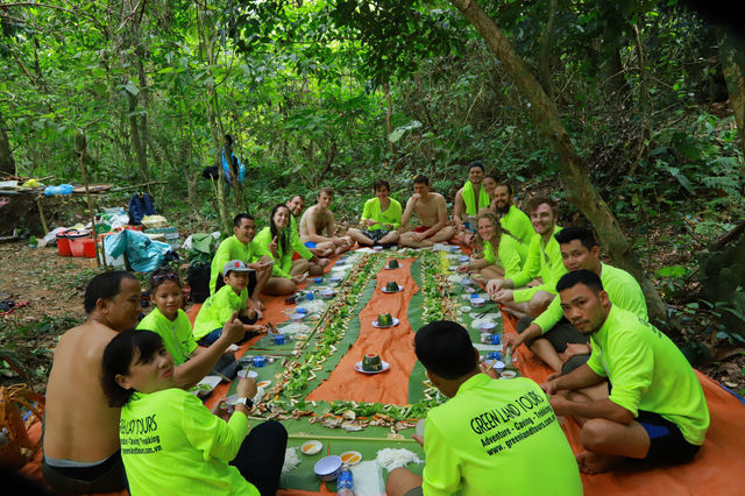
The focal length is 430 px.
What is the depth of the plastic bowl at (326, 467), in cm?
238.5
